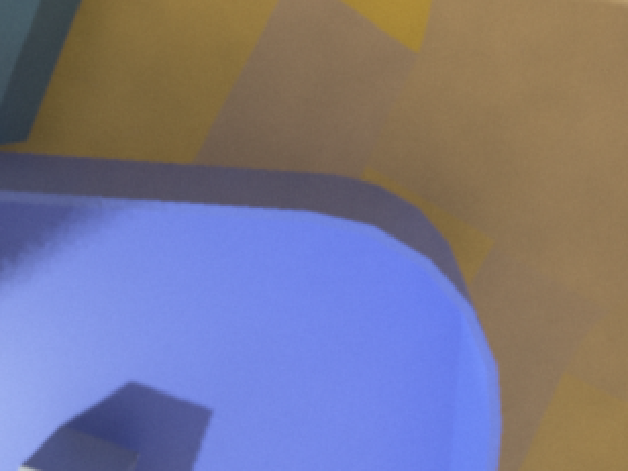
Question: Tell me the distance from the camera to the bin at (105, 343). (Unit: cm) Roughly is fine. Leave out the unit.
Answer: 25

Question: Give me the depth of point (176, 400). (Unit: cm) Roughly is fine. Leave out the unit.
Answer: 25

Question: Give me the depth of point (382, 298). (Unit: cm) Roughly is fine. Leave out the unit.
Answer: 24

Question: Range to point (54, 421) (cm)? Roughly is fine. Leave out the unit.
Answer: 26

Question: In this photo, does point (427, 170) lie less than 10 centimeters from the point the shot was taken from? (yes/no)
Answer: No

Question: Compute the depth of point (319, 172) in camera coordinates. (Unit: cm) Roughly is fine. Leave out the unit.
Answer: 24

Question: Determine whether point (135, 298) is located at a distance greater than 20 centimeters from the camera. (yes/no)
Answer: Yes

